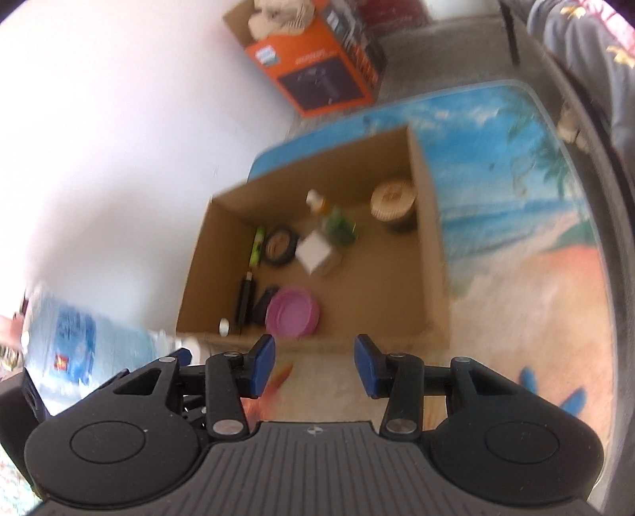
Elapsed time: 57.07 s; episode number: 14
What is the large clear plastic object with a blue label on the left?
A plastic bottle

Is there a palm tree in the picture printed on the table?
Yes, there is.

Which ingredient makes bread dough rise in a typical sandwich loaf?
Yeast

Please tell me the depth of the pink dish at pixel (293, 312) as seen from the camera. No need to be exact. Use a full sentence.
The pink dish at pixel (293, 312) is at a depth of 38 cm.

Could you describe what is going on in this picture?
An open cardboard box holding a handful of small items sits on a surface printed with a tropical beach scene. A black gripper with blue-tipped fingers reaches in from the bottom of the view. An orange and black box stands behind, and a clear plastic bottle lies to the left.

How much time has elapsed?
57.07 s

